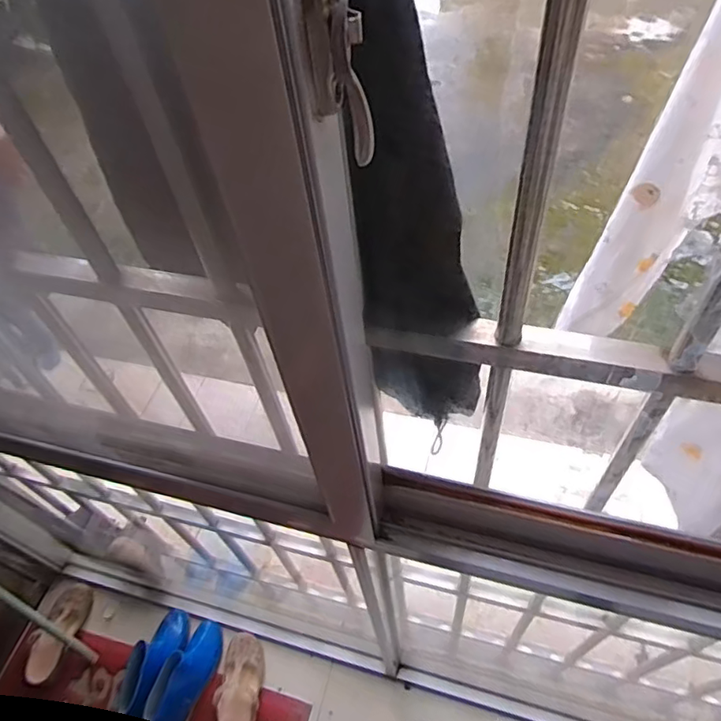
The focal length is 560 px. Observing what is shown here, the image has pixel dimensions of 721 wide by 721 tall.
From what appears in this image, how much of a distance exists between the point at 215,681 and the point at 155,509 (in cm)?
53.5

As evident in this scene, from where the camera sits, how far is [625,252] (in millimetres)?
475

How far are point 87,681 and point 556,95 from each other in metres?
1.59

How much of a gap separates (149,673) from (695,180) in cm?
140.9

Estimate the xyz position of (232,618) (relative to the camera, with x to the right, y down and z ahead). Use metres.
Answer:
(-0.326, 0.655, 1.428)

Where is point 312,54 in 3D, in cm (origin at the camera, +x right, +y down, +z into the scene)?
(-1.7, -10.9, 19.9)

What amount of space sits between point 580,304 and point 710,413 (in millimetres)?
156

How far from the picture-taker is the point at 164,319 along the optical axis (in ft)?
6.68

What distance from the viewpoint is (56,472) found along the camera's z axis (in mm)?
1124

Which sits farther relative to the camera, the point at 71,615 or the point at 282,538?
the point at 71,615

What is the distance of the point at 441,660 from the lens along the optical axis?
4.401 ft

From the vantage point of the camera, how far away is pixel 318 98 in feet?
0.70

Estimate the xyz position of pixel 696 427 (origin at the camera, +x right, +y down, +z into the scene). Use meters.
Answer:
(0.324, 0.065, 0.541)

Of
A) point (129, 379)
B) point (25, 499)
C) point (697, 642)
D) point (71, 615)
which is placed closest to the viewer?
point (697, 642)

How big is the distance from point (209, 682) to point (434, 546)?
1032 mm

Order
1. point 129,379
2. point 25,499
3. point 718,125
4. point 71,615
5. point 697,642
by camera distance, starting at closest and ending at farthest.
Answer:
point 718,125
point 697,642
point 25,499
point 71,615
point 129,379

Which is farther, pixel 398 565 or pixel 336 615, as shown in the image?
pixel 336 615

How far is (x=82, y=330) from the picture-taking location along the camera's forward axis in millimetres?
1748

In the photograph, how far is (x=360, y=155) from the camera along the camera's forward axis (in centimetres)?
23.4

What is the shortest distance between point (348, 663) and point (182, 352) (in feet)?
3.98

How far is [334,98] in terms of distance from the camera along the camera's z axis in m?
0.22

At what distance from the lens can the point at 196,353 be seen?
2.07 meters

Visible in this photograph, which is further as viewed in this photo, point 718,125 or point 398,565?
point 398,565
